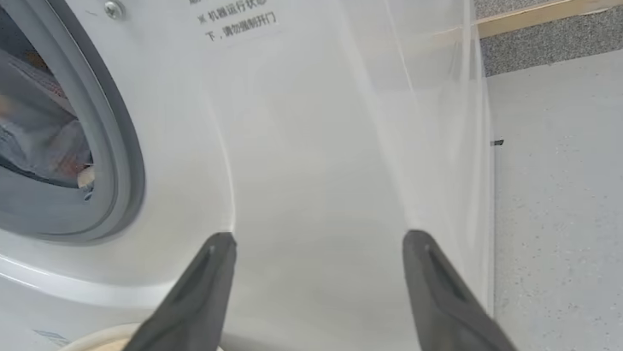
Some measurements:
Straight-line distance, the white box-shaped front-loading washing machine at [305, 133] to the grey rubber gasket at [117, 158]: 14.3 cm.
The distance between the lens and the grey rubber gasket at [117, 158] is 26.2 cm.
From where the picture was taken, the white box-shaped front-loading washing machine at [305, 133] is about 18.1 cm away.
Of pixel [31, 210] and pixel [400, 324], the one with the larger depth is pixel [31, 210].
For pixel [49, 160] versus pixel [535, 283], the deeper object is pixel [535, 283].
